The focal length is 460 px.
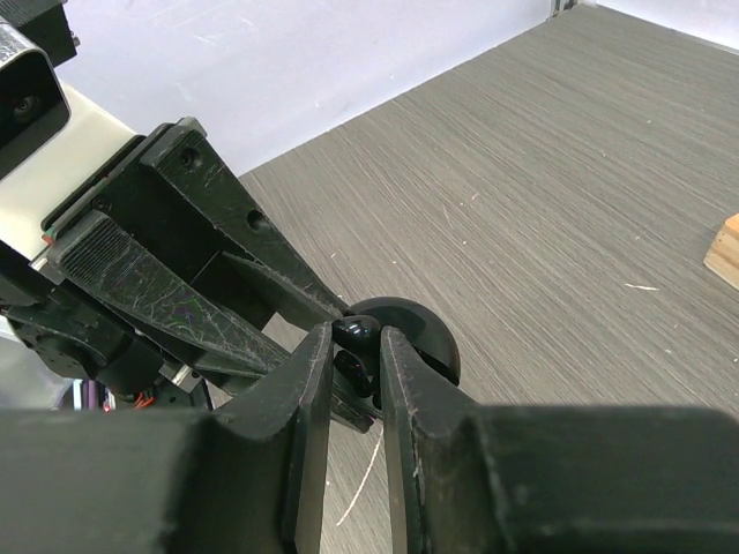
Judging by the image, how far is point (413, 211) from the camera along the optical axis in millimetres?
498

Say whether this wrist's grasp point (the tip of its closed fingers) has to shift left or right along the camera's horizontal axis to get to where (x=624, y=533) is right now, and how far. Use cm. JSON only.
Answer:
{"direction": "right", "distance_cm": 1.9}

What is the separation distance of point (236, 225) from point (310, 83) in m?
0.531

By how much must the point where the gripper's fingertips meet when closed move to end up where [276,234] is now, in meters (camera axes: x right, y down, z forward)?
(-0.031, -0.036, 0.026)

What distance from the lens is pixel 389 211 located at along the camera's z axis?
0.508 meters

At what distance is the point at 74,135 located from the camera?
153 mm

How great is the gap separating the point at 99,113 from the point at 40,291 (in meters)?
0.147

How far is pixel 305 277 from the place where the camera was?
0.175 m

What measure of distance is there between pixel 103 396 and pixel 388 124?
1.540 feet

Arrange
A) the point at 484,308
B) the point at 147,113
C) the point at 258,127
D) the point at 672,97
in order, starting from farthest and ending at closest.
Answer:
the point at 258,127 → the point at 147,113 → the point at 672,97 → the point at 484,308

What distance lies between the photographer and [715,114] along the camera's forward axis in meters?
0.478

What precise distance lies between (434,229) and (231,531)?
0.447m

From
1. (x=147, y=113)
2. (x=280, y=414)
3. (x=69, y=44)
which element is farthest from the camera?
(x=147, y=113)

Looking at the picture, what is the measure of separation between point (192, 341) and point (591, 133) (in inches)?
19.96

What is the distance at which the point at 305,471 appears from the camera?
0.236 feet

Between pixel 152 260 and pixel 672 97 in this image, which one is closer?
pixel 152 260

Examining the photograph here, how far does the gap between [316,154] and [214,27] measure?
19.1 centimetres

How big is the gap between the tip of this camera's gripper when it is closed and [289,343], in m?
0.294

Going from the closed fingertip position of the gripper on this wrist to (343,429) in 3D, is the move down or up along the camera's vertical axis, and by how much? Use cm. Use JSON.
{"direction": "down", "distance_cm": 10.2}

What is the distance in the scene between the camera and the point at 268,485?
0.173ft

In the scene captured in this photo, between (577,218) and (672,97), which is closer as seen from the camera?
(577,218)

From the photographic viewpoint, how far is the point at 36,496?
3.1 cm

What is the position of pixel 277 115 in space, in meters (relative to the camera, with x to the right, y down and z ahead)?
(-0.121, -0.236, 0.642)

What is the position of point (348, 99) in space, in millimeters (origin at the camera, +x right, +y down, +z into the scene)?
(-23, -272, 674)

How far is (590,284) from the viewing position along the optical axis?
39.4 cm

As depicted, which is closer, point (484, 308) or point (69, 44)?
point (69, 44)

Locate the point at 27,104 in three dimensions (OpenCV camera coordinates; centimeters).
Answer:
(-9.8, -5.2, 13.0)
